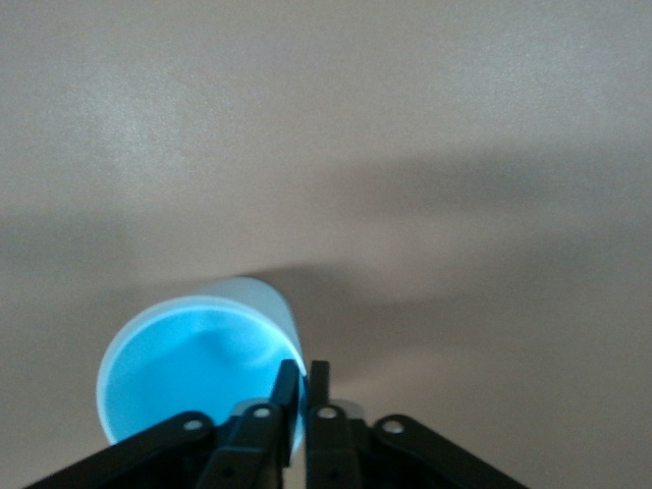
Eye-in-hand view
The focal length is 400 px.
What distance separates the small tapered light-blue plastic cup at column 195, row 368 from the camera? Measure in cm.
It's about 19.8 centimeters away.
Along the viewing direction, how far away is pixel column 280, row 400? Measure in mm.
The camera is 130 millimeters from pixel column 280, row 400.
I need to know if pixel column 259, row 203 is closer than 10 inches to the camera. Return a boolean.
True
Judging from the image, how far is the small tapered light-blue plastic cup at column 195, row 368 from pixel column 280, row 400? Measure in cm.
Just about 8.6 centimeters.
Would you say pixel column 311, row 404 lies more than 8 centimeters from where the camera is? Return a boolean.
True
